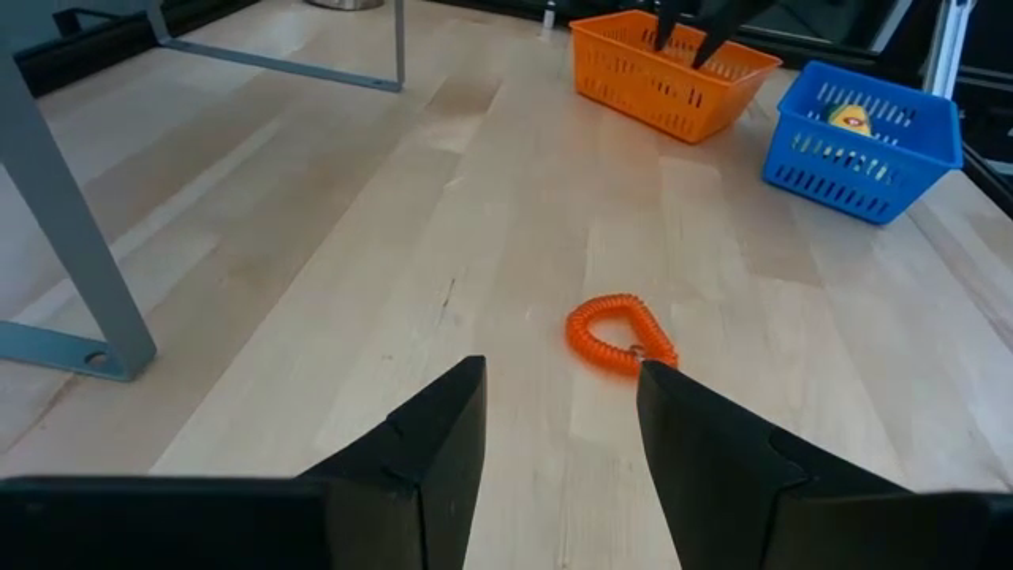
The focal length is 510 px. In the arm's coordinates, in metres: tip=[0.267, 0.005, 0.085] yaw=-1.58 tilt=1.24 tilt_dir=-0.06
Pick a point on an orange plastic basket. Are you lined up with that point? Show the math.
Orange plastic basket: at (687, 100)
Where the gripper would land if lowered vertically: (502, 563)
Gap right in the image ≈ 0.134 m
Gap up in the image ≈ 0.334 m
Image right, in the arm's axes = (cos(yaw), sin(yaw)) = (cos(-1.58), sin(-1.58)) = (-0.009, -1.000)
Image up, in the arm's axes = (-sin(yaw), cos(yaw)) = (1.000, -0.009)
Move = gap right × image right + gap up × image up = 0.134 × (-0.009, -1.000) + 0.334 × (1.000, -0.009) = (0.333, -0.137) m
Goal = tip + move = (0.267, 0.005) + (0.333, -0.137) = (0.600, -0.132) m
Length of the move = √(0.333² + (-0.137)²) = 0.360 m
Lined up (within 0.02 m)? 0.360 ≥ 0.02, so no
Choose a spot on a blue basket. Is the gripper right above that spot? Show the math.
Blue basket: at (860, 173)
Where the gripper would land if lowered vertically: (502, 563)
Gap right in the image ≈ 0.229 m
Gap up in the image ≈ 0.240 m
Image right, in the arm's axes = (cos(yaw), sin(yaw)) = (cos(-1.58), sin(-1.58)) = (-0.009, -1.000)
Image up, in the arm's axes = (-sin(yaw), cos(yaw)) = (1.000, -0.009)
Move = gap right × image right + gap up × image up = 0.229 × (-0.009, -1.000) + 0.240 × (1.000, -0.009) = (0.238, -0.231) m
Goal = tip + move = (0.267, 0.005) + (0.238, -0.231) = (0.505, -0.226) m
Length of the move = √(0.238² + (-0.231)²) = 0.332 m
Lined up (within 0.02 m)? 0.332 ≥ 0.02, so no
